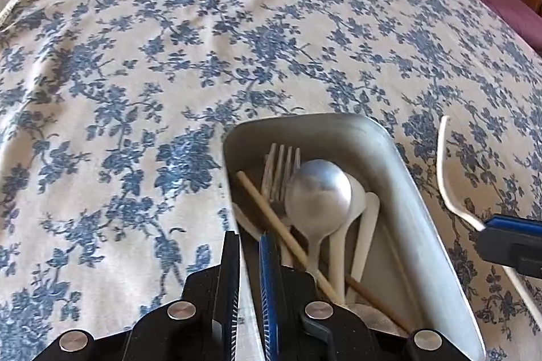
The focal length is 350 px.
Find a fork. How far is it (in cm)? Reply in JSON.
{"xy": [283, 160], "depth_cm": 24.4}
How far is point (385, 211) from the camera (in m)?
0.254
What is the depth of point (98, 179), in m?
0.265
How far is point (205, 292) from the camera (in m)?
0.092
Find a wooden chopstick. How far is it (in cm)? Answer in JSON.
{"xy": [251, 190], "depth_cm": 23.6}
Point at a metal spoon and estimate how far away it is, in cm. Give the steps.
Location: (318, 193)
Edge pixels: (285, 197), (338, 227)
Size in the image = √((338 − 285)² + (227 − 197)²) = 61 px
Real size ≈ 4.1 cm
Depth = focal length × real size ÷ size in the image = 350 × 4.1 ÷ 61 = 23.5 cm
